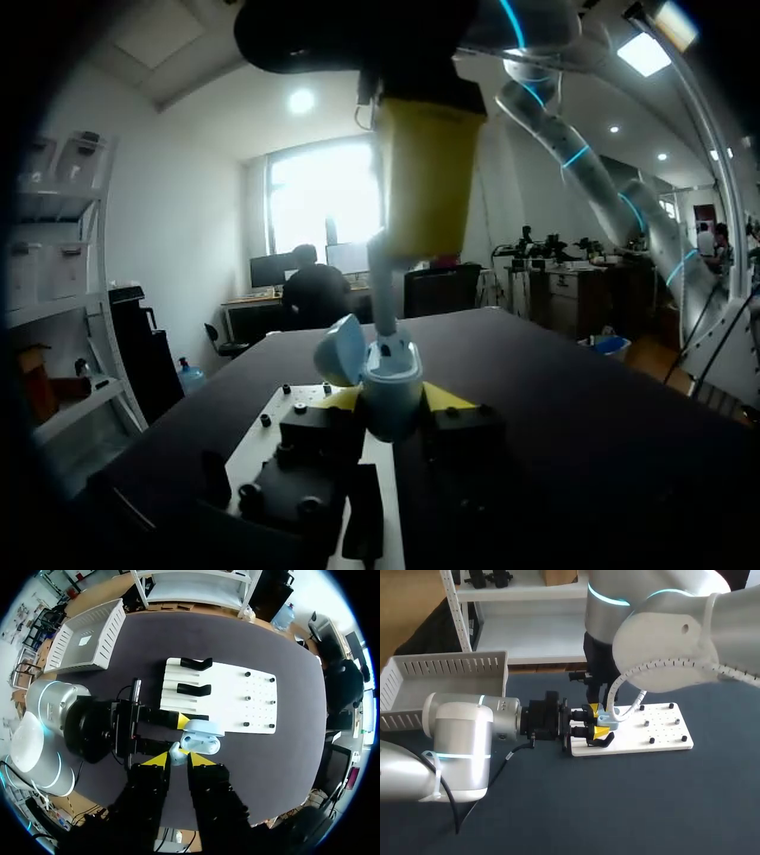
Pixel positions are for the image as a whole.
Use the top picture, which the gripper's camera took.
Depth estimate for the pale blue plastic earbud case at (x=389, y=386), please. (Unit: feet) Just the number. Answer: 0.3
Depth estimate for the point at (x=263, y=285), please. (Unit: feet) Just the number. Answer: 8.1
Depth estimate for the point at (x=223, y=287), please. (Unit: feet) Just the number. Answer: 7.1
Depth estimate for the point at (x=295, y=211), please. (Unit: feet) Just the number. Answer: 8.9
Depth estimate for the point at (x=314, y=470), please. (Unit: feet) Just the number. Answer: 0.2
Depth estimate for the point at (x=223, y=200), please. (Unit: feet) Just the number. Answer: 7.1
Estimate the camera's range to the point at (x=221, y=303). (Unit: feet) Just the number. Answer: 6.9
